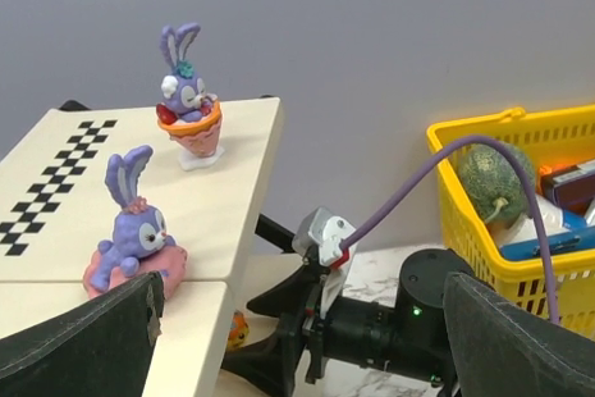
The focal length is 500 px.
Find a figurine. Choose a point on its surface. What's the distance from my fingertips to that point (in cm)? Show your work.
Where the fingertips would meet: at (301, 284), depth: about 14.9 cm
Figurine: at (190, 115), depth: about 38.1 cm
Ahead = object depth - fingertip depth = 38.1 - 14.9 = 23.2 cm
Right of the fingertips: about -9.5 cm
Down from the fingertips: about -9.9 cm
Straight-line distance = sqrt(ahead^2 + right^2 + down^2) = sqrt(23.2^2 + (-9.5)^2 + (-9.9)^2) = 27.0 cm
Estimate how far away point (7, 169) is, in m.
0.439
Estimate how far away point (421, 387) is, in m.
0.710
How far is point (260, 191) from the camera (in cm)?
39.5
